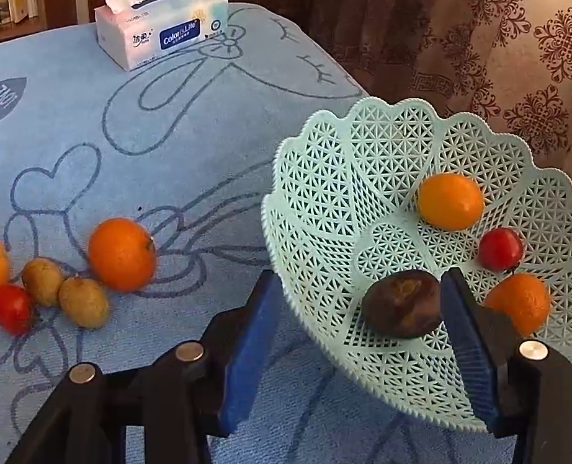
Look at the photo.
Point [565, 344] and the blue table at [116, 155]: how much farther off is the second one?
(1) 134 mm
(2) 62 mm
(3) 197 mm
(4) 91 mm
-> 4
Point [515, 424] and point [299, 411]: how much farther off is the second one?
(1) 67 mm
(2) 273 mm
(3) 107 mm
(4) 171 mm
-> 3
Point [533, 357] and point [197, 290]: how much farther off is the second one?
(1) 136 mm
(2) 276 mm
(3) 33 mm
(4) 66 mm
-> 1
Compared to the mint basket at [339, 168], how much farther from the lens is point [505, 131]?
(1) 493 mm
(2) 232 mm
(3) 338 mm
-> 3
Distance from the blue table at [116, 155] to the mint basket at [339, 168]?
(1) 339 mm
(2) 717 mm
(3) 76 mm
(4) 160 mm
-> 4
What's the range from the camera to point [404, 113]?
(1) 119 mm
(2) 242 mm
-> 2
how far apart point [533, 357] and point [505, 131]
(1) 1329 mm
(2) 301 mm
(3) 632 mm
-> 3
